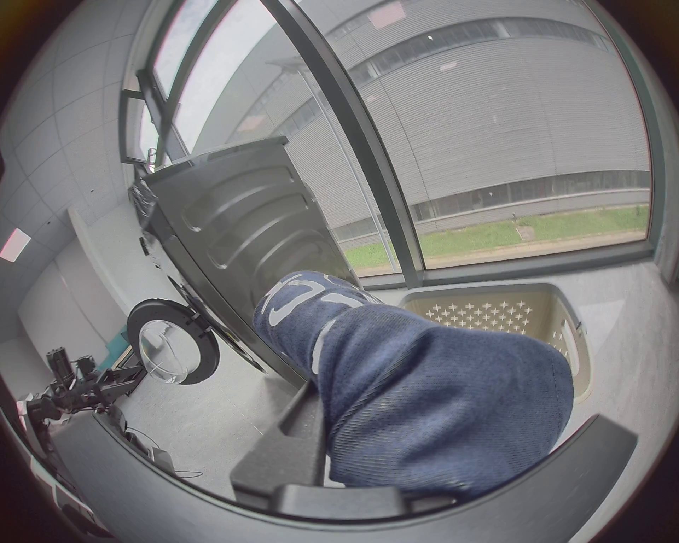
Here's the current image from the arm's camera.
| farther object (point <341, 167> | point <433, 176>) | Point <341, 167>. |
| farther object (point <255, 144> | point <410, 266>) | Point <410, 266>. |
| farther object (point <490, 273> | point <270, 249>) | Point <490, 273>. |
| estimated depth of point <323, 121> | 64.4 cm. |
